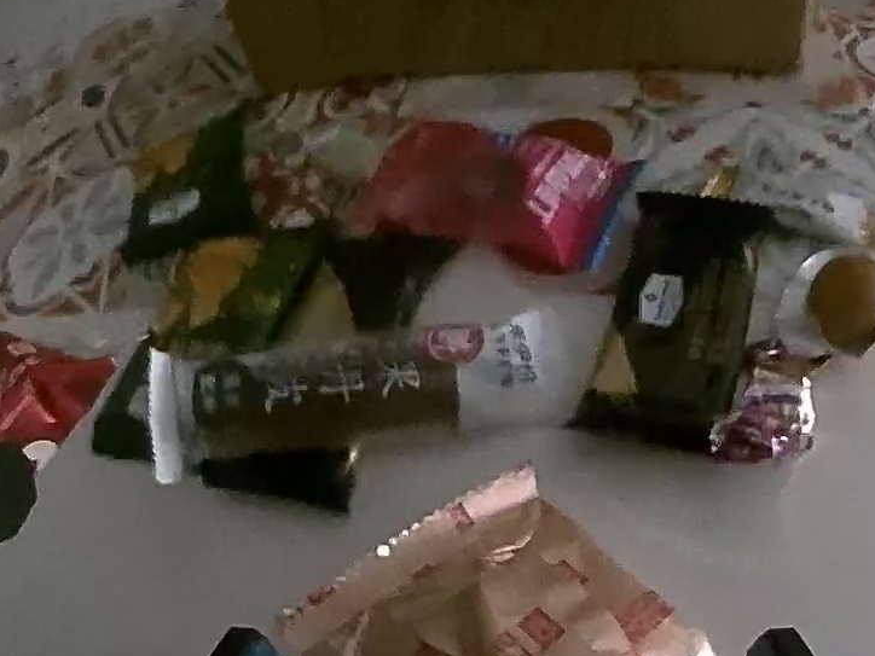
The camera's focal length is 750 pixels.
(1) What's the z-distance of the black packet @ (x=671, y=359) from the camera? Use cm. Reply in plain English.
Solution: 17.7 cm, roughly.
(2) Before I do anything, I need to know how wide the black packet @ (x=671, y=359) is. Use cm. Reply in plain English.
Solution: Close to 3.6 cm.
(3) Tell me the distance between the pale pink packet @ (x=490, y=626) and the black packet @ (x=671, y=359). Use cm. Reply in plain English.
Solution: It comes to 8.5 cm.
